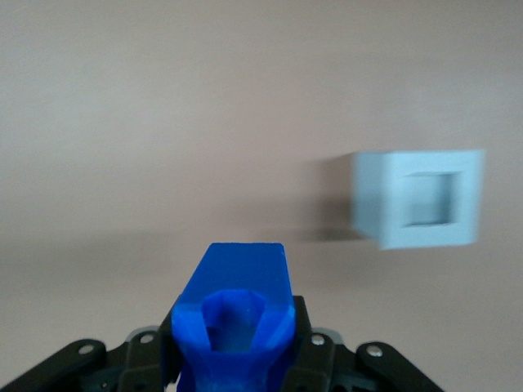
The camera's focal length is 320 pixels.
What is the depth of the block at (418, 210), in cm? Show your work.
Actual size ≈ 9.1 cm
Opposite edges: (418, 151), (418, 247)
Apparent size = 247 - 151 = 96 px
Depth = focal length × actual size / apparent size = 320 × 9.1 / 96 = 30.3 cm
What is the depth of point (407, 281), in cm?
39.1
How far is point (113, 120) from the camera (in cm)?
32.9
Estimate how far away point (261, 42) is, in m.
0.33
